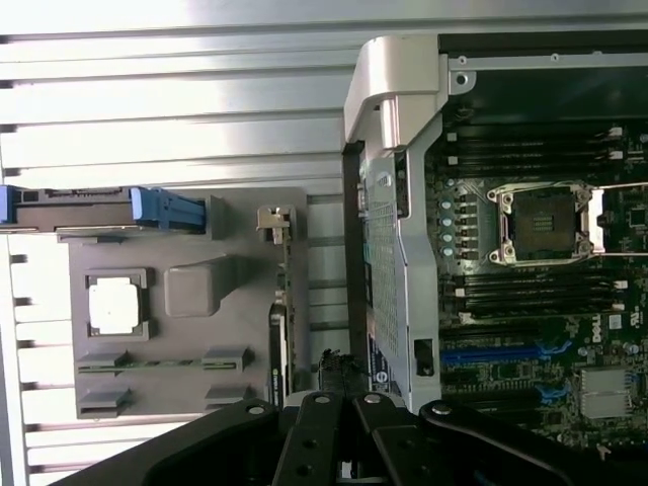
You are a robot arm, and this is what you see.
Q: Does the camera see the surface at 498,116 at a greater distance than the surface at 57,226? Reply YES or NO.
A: YES
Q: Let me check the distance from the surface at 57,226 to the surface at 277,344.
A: About 16.0cm
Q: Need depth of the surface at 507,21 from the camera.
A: About 37.0cm
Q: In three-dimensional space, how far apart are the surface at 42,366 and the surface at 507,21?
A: About 54.5cm
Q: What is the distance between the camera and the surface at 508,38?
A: About 20.4cm
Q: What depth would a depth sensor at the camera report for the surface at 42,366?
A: About 37.2cm
